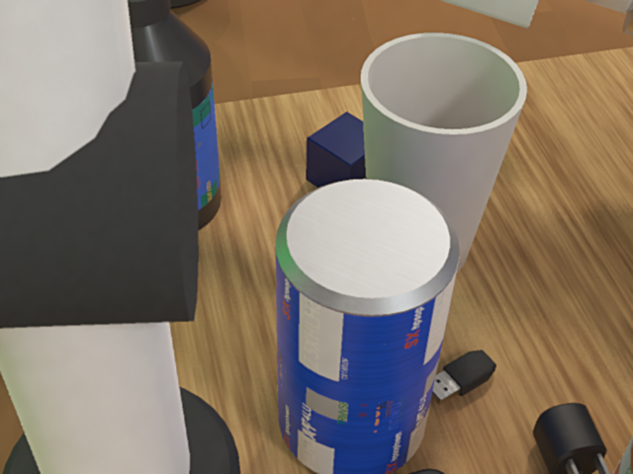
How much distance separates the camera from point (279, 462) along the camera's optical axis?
402 mm

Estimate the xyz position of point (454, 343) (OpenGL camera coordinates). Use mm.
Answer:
(67, -52, -448)

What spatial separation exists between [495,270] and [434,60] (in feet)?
0.377

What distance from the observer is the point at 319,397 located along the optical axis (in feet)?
1.155

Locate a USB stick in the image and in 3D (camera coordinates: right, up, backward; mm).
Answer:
(463, 375), at (68, -64, -425)

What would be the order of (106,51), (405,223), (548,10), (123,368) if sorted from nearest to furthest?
(106,51)
(123,368)
(405,223)
(548,10)

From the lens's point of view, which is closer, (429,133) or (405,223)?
(405,223)

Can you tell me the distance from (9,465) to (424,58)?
258 millimetres

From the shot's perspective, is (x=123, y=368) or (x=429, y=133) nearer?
(x=123, y=368)

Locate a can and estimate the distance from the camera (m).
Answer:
[360,323], 0.313 m

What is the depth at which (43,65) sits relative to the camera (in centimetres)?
20.2

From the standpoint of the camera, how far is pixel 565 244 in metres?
0.495

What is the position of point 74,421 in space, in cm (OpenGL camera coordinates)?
(-7.4, -5.6, -28.1)

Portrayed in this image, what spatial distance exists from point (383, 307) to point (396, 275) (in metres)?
0.014

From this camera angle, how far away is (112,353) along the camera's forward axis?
0.868ft

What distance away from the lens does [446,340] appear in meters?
0.450

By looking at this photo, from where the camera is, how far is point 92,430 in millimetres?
287

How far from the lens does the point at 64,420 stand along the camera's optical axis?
0.282 metres

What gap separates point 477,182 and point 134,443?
0.199m
